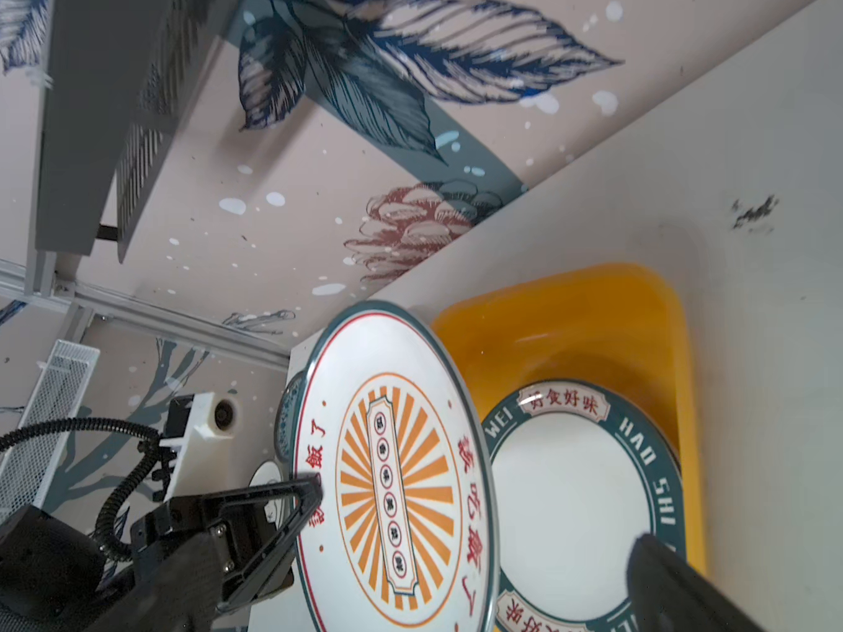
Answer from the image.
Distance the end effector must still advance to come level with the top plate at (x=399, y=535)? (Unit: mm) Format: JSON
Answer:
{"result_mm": 77}
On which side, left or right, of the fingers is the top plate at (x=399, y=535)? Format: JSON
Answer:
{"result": "left"}
